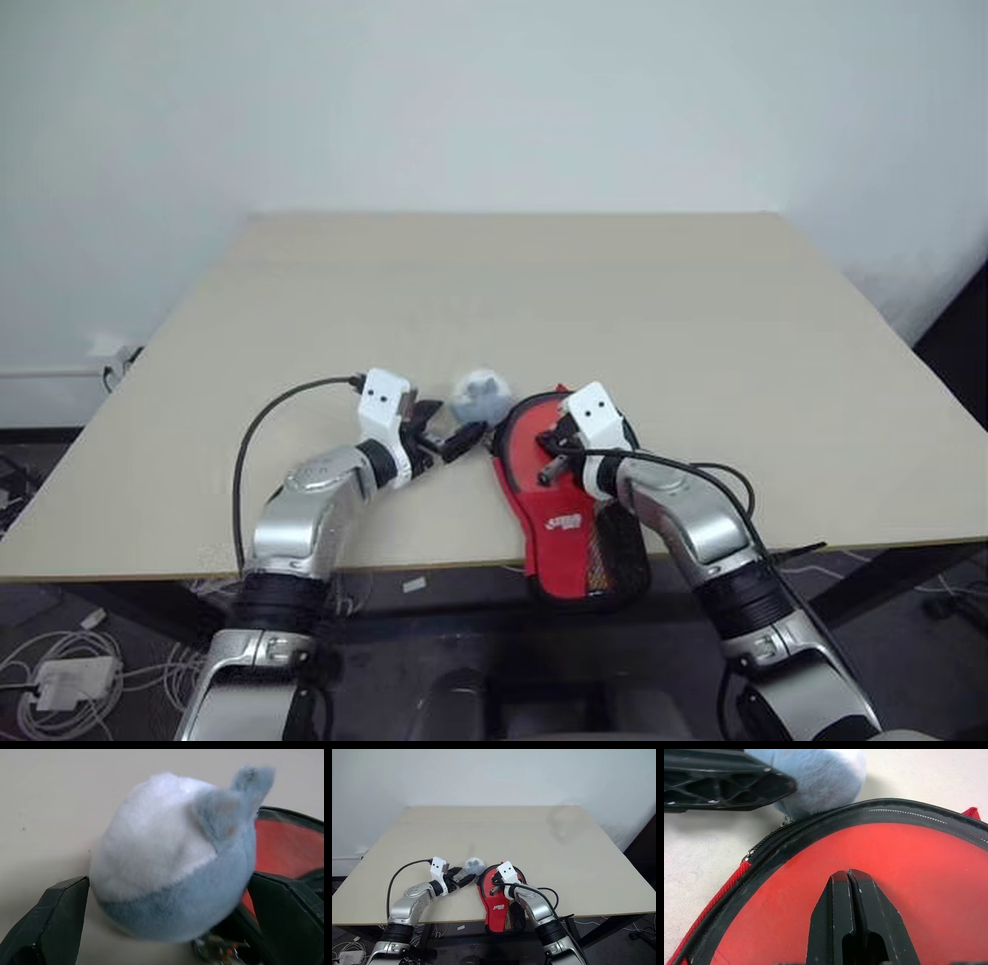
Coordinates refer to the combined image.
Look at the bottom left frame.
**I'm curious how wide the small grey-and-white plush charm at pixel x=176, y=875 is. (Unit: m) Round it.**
About 0.06 m.

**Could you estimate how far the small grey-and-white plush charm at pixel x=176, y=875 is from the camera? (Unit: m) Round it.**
Roughly 0.07 m from the viewpoint.

